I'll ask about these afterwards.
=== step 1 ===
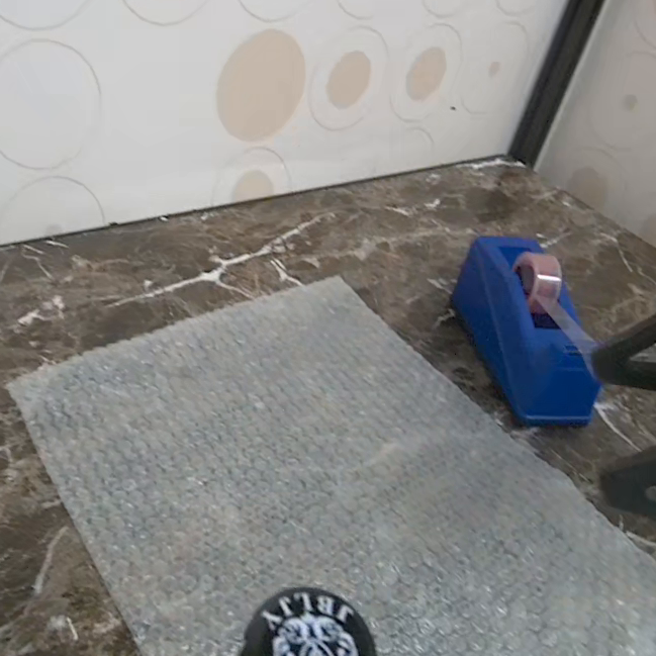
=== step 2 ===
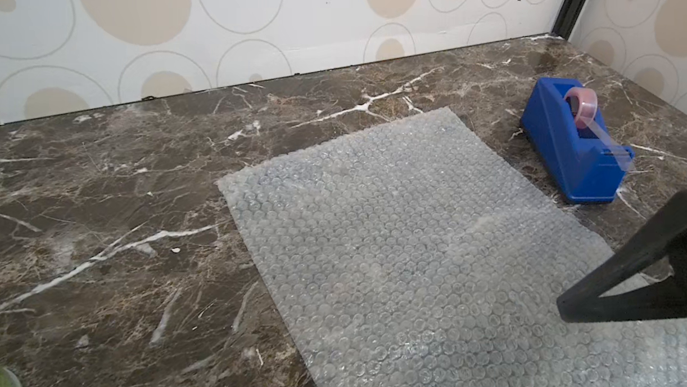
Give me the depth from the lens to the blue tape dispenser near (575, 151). approx. 418 mm
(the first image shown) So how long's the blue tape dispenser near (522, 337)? approx. 156 mm
